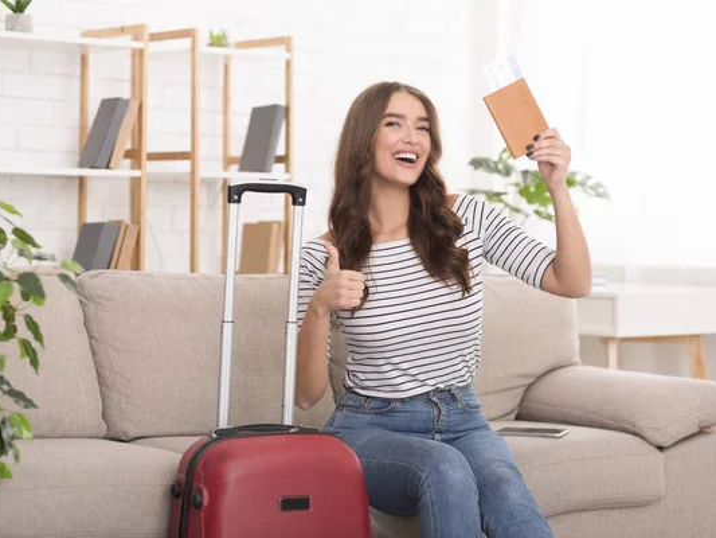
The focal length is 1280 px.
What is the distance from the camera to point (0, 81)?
14.2 feet

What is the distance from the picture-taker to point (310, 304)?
241cm

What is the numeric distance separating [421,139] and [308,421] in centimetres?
74

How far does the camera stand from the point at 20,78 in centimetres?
437

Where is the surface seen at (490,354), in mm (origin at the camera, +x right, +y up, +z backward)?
(333, -214, -3209)

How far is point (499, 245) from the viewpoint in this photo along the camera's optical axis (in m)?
2.63

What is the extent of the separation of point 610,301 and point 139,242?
1571 mm

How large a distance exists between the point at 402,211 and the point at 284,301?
0.48 meters

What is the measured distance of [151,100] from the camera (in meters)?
4.66

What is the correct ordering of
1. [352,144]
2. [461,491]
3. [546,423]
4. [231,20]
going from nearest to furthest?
[461,491], [352,144], [546,423], [231,20]

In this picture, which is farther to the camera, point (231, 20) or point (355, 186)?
point (231, 20)

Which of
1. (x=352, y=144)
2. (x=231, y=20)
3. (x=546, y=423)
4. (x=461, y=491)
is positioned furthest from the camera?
(x=231, y=20)

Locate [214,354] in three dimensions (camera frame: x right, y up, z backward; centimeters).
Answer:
(-32, -19, -287)

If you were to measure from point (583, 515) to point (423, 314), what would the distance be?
2.12 feet

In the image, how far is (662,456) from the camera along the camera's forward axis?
294 cm

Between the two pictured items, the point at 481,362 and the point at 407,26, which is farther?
the point at 407,26

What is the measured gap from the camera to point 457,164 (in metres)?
5.29

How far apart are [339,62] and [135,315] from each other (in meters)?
2.46

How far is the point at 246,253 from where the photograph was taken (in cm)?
469

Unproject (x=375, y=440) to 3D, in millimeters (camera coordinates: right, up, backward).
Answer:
(32, -314, -2351)

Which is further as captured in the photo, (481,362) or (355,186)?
(481,362)

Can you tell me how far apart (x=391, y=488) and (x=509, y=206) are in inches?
90.7

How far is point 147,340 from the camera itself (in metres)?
2.81
